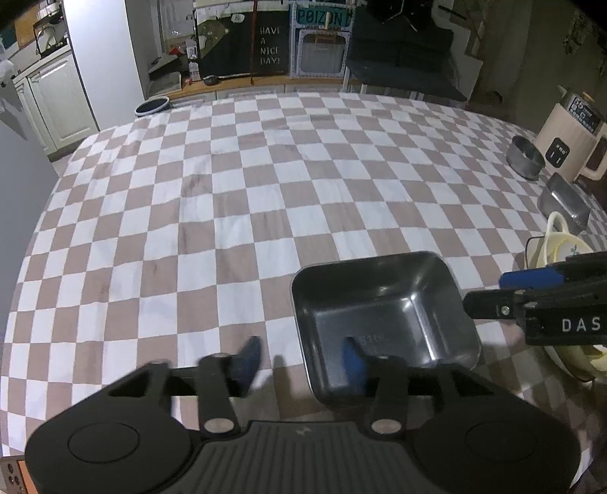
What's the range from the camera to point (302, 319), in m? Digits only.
0.224
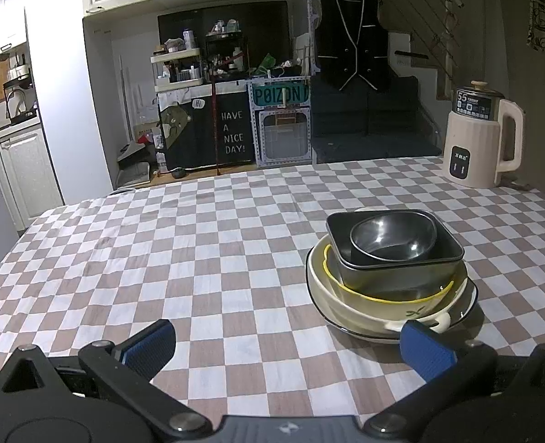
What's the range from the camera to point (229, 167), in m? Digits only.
2.360
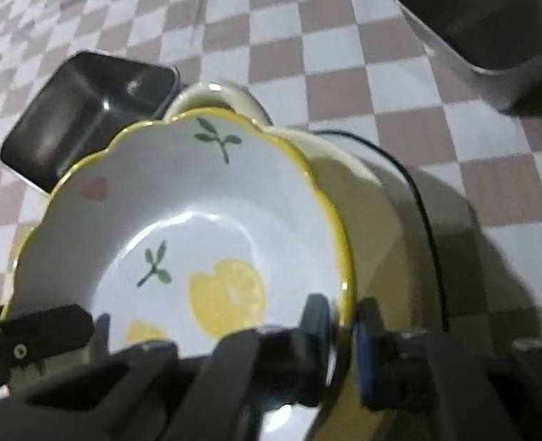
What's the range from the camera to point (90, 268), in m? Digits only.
0.209
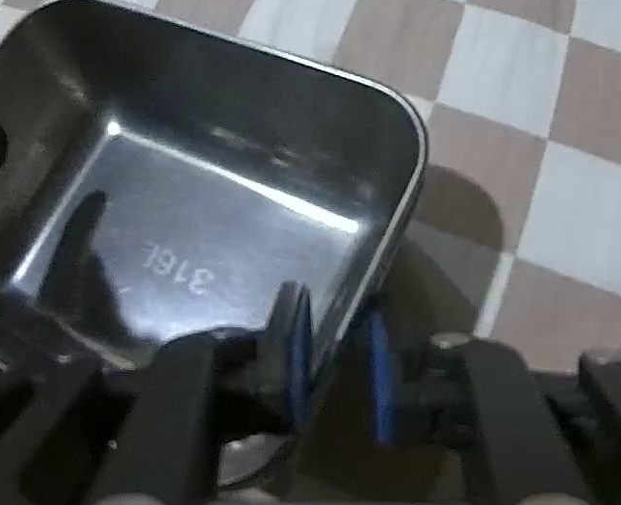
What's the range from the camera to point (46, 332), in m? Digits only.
0.198
